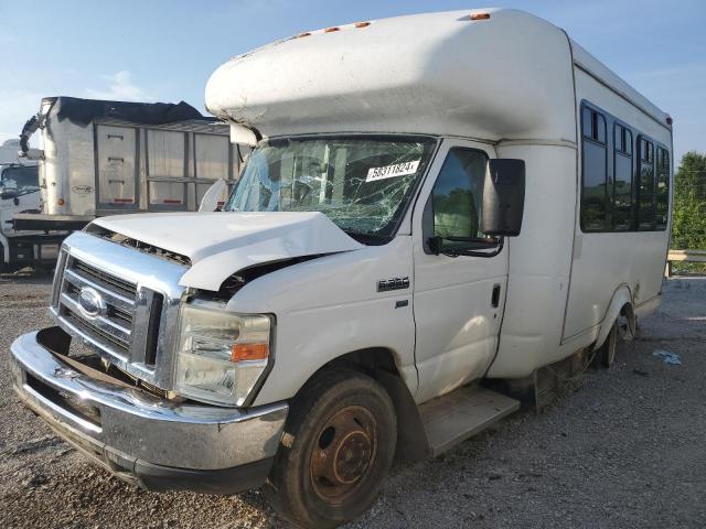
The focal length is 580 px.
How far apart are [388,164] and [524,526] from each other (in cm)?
229

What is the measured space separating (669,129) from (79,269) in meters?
7.22

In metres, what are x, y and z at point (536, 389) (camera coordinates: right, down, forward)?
(1.50, 1.02, 4.77)

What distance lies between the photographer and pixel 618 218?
5.64m

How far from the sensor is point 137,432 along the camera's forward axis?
262 cm

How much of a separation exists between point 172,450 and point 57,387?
0.86m

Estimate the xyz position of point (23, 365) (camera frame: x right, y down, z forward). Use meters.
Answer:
(-1.87, 0.57, 3.31)

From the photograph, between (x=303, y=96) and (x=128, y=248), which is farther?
(x=303, y=96)

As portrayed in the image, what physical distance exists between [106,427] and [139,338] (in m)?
0.43

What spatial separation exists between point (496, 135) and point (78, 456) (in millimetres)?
3625

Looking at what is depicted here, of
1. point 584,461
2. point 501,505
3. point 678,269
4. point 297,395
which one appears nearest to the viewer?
point 297,395

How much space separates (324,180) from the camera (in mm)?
3914

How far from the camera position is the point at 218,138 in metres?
12.9

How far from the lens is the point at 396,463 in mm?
3990

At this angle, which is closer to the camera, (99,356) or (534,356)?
(99,356)

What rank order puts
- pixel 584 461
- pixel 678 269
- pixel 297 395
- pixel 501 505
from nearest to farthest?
pixel 297 395, pixel 501 505, pixel 584 461, pixel 678 269

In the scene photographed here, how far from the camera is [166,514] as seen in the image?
3.30 m

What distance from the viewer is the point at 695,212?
28.6 m

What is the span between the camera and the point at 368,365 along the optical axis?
11.4 ft

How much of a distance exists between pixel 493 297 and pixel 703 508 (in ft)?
5.88

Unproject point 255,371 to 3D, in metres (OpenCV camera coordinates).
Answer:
(-0.44, 0.49, 2.63)

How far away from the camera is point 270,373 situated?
266cm

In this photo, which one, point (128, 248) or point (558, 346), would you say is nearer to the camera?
point (128, 248)
